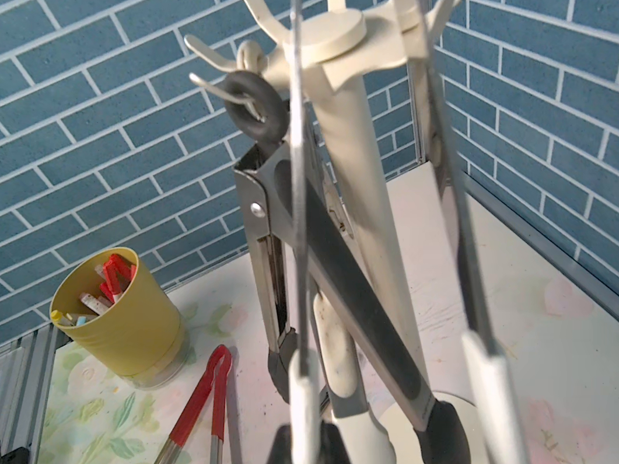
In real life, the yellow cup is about 19 cm long.
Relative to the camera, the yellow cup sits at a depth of 49 cm.
